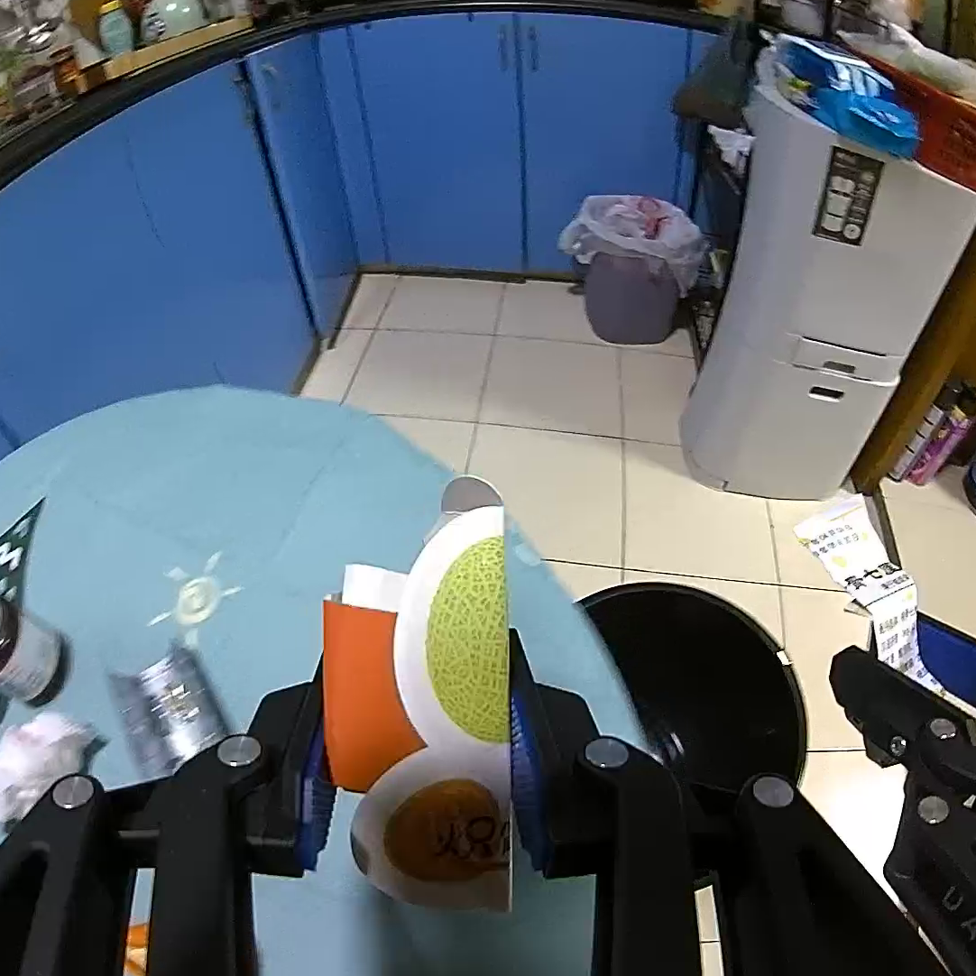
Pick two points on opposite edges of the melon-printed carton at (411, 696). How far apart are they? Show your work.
Actual size: about 2.9 cm
Edges: (324, 697), (506, 695)
Apparent size = sqrt((506 - 324)^2 + (697 - 695)^2) = 182 px
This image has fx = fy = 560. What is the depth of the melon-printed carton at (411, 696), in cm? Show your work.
Depth = focal length * actual size / apparent size = 560 * 2.9 / 182 = 8.9 cm
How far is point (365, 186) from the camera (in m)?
1.253
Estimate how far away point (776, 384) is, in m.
0.745
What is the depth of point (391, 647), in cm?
8.4
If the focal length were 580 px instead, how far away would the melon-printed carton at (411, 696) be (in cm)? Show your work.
Depth = focal length * actual size / apparent size = 580 * 2.9 / 182 = 9.2 cm
